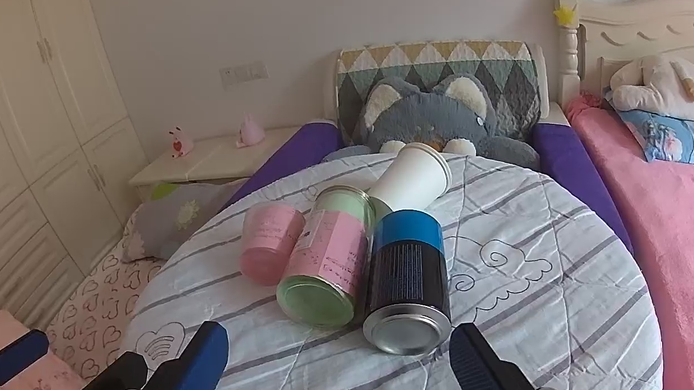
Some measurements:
| sensor-to-blue-and-black can distance | 237 mm |
| sensor-to-pink cup @ (x=269, y=241) distance | 329 mm |
| sensor-to-grey plush cat distance | 896 mm |
| sensor-to-green-and-pink jar distance | 271 mm |
| sensor-to-white paper cup @ (x=411, y=182) distance | 365 mm |
| line length the green-and-pink jar @ (x=330, y=266) to the white paper cup @ (x=411, y=182) | 151 mm |
